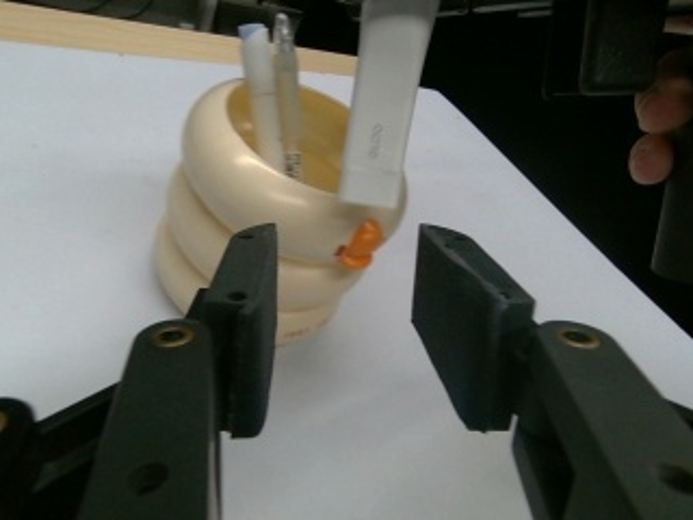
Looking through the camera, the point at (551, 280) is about 41.7 centimetres away.
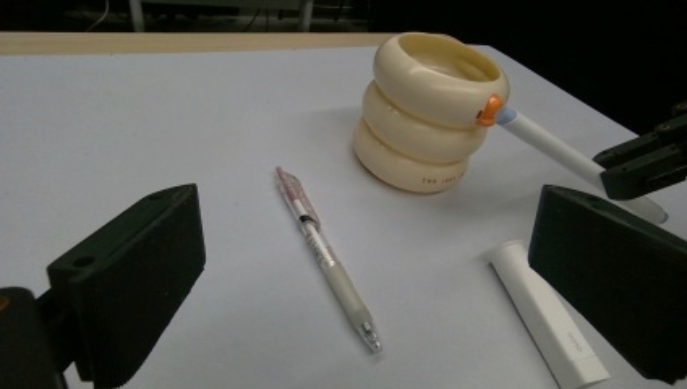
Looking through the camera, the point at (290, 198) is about 24.9 centimetres away.
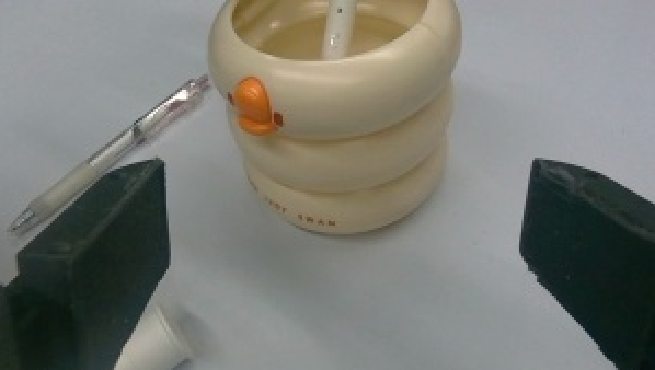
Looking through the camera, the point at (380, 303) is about 20.9 centimetres away.
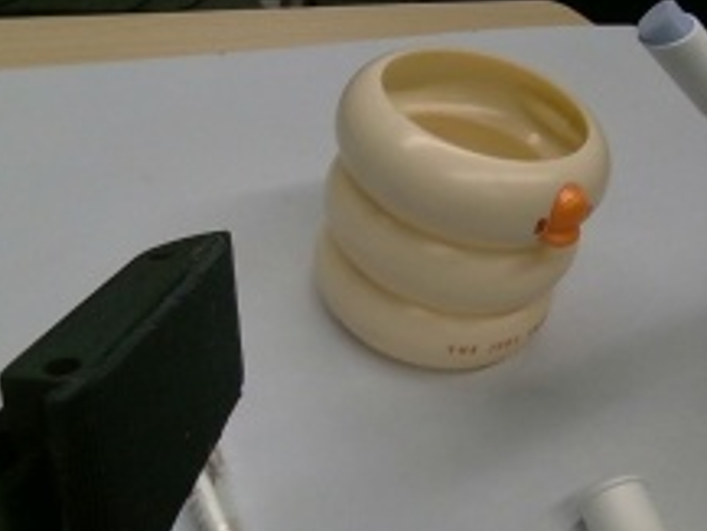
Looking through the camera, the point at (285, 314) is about 29.9 centimetres away.
